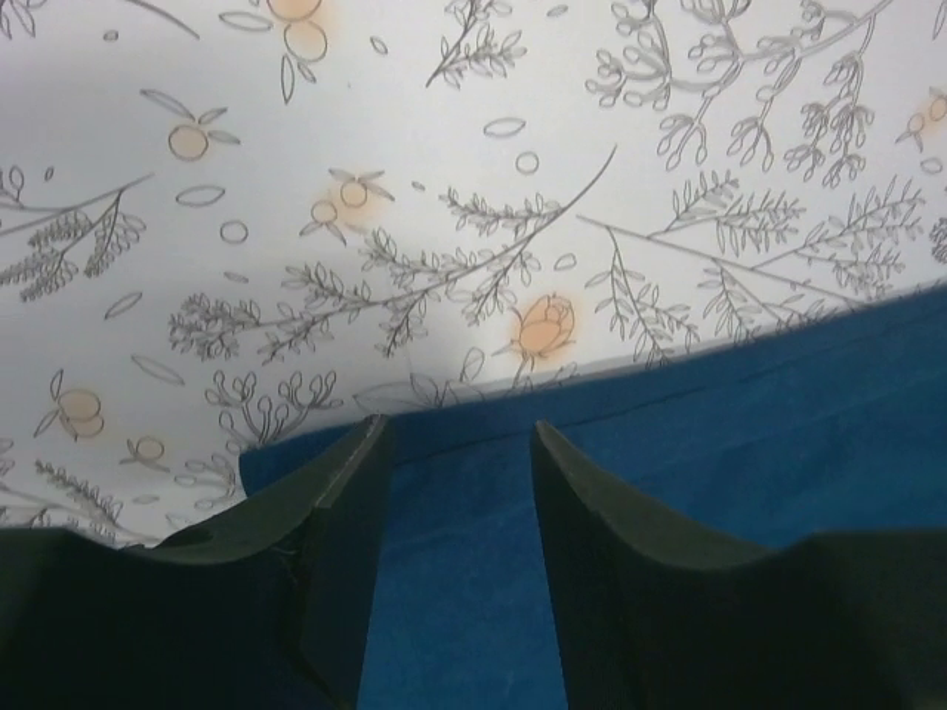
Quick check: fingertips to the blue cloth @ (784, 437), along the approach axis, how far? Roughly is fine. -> 3 centimeters
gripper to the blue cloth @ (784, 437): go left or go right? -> right
